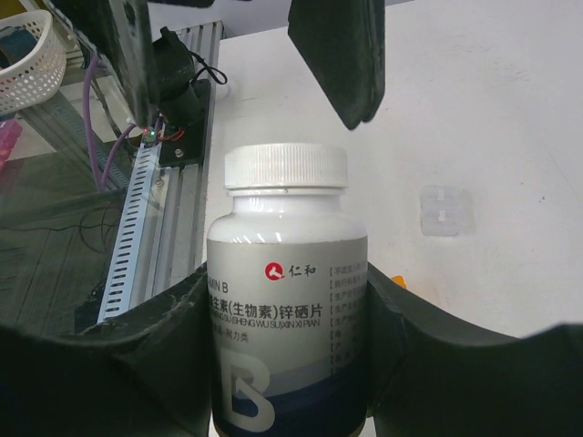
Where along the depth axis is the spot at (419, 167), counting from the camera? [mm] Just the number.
458

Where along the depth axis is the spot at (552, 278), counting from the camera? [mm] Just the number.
356

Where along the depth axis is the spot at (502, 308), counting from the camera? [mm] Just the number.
348

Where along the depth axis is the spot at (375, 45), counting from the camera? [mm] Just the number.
106

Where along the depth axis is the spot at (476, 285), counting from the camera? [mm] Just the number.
365

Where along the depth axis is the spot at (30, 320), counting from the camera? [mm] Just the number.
449

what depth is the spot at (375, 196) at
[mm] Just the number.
446

